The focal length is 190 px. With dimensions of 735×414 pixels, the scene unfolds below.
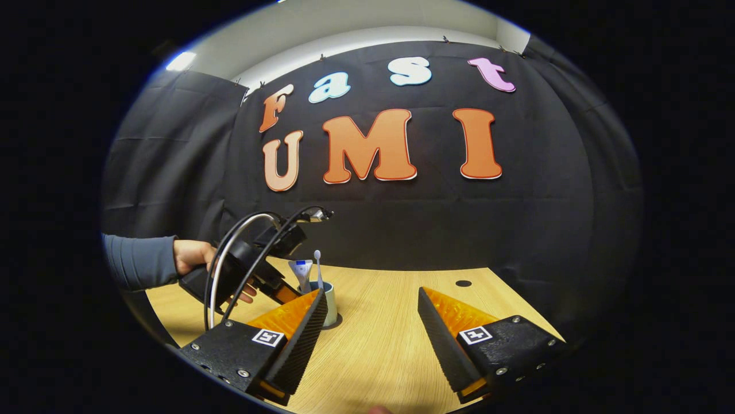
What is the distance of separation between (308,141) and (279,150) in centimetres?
18.5

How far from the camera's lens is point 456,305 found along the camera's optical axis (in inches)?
4.11

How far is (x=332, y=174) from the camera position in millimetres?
642

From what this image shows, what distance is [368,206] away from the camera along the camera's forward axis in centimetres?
61.7

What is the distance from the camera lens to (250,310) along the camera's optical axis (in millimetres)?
303

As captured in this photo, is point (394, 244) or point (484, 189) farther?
point (394, 244)

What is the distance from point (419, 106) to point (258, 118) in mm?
902

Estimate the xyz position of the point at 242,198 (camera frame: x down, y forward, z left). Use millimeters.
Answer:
(-84, 807, 691)

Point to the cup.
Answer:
[331, 296]

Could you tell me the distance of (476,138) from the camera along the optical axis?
468 millimetres

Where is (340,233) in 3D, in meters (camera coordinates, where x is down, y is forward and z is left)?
(0.086, 0.671, 0.115)

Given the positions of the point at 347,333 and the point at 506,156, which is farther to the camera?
the point at 506,156

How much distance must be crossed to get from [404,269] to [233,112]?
54.89 inches

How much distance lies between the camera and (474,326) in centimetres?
7.4

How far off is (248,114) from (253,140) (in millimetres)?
260

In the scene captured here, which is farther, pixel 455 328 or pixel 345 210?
pixel 345 210

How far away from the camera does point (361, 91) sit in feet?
1.891

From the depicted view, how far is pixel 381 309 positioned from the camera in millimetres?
359
